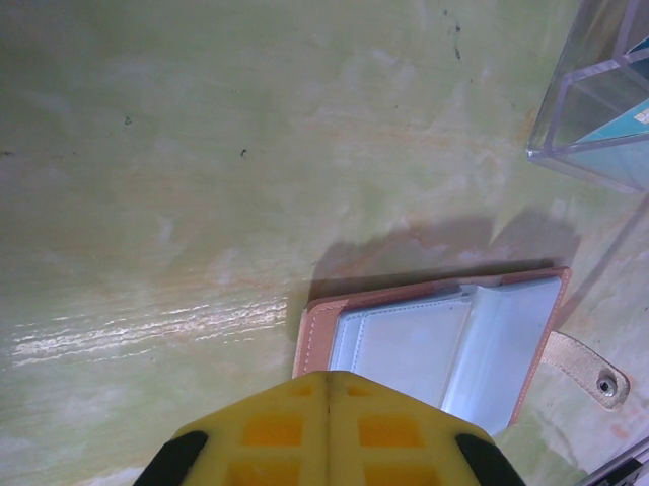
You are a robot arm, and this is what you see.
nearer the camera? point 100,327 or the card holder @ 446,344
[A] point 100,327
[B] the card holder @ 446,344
[A]
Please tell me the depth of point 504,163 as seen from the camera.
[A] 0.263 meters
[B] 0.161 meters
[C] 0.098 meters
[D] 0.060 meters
[B]
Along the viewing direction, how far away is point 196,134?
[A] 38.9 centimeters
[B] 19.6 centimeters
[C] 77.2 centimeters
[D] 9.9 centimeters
[D]
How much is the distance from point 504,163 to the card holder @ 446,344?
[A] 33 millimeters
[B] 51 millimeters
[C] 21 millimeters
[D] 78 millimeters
[D]
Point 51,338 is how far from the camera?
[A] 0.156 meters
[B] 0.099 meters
[B]
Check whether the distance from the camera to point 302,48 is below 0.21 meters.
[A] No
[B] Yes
[B]
